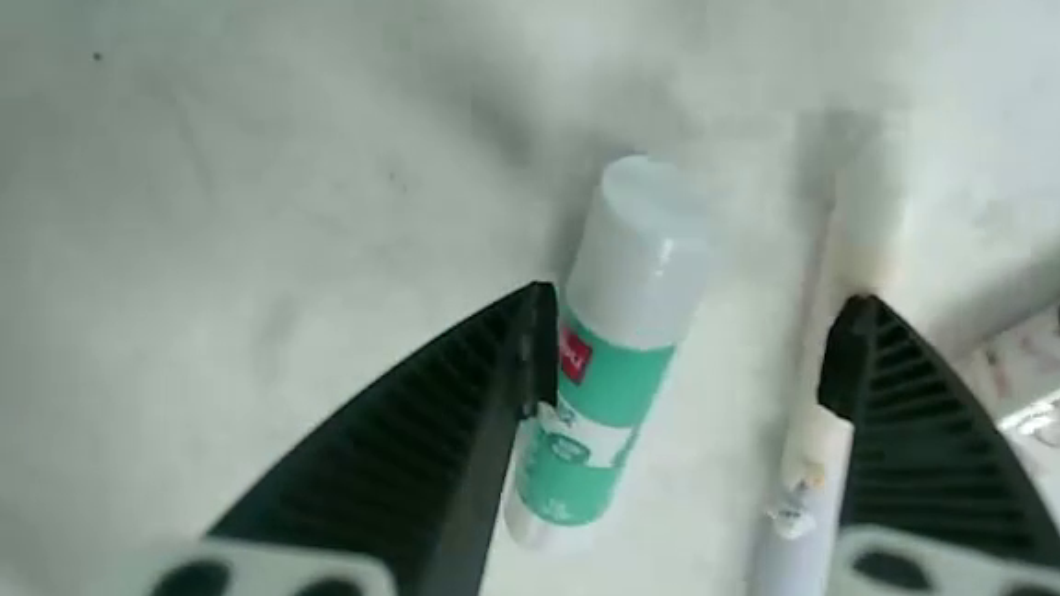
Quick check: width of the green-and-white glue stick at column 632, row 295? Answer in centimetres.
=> 1.8
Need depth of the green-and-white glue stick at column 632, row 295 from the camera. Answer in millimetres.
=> 133
